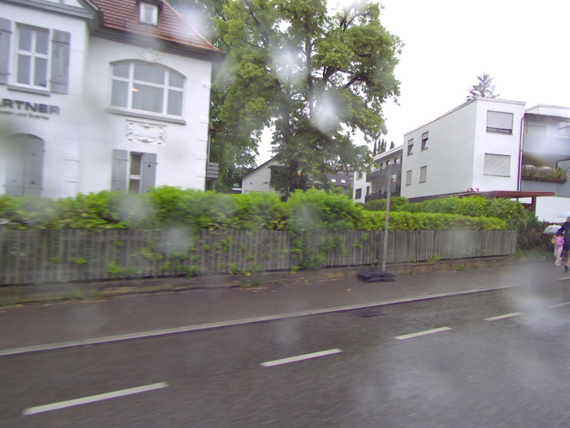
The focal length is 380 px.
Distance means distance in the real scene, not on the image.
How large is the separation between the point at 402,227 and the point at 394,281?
4.70 feet

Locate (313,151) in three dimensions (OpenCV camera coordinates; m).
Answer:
(1.80, -3.72, 23.53)

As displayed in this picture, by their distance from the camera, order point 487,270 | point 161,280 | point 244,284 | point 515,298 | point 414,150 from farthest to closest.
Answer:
point 414,150, point 515,298, point 487,270, point 244,284, point 161,280

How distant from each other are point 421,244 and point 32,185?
12.3m

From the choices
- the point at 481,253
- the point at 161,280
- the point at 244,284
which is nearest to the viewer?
the point at 161,280

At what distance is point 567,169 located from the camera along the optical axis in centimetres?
2618

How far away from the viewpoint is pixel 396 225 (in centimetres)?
996

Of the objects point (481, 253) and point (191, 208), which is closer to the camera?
point (191, 208)

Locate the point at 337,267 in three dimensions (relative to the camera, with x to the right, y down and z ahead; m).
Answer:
(1.22, 1.19, 8.76)

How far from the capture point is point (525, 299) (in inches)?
530

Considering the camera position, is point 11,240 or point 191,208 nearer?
point 11,240

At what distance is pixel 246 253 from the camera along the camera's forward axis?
7691mm

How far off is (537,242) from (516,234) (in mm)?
3903

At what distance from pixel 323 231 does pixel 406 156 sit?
95.2 ft

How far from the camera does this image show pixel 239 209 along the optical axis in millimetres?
7626

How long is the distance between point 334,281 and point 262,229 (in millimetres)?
2108

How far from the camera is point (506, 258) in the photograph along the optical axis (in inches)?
494

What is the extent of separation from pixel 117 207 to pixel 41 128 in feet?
27.4

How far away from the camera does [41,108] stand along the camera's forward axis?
12.6 meters

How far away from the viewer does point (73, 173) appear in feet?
43.0

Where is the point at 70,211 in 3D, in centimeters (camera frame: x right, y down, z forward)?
(-347, -5, 621)

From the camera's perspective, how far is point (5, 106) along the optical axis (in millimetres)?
12356

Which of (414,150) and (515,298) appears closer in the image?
(515,298)
